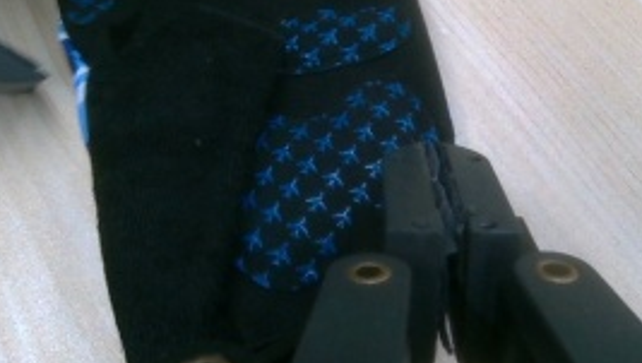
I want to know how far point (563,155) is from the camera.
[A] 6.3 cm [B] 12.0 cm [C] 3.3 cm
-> B
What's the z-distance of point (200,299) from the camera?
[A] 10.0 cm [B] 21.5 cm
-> A
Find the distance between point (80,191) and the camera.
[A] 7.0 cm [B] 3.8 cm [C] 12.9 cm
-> C
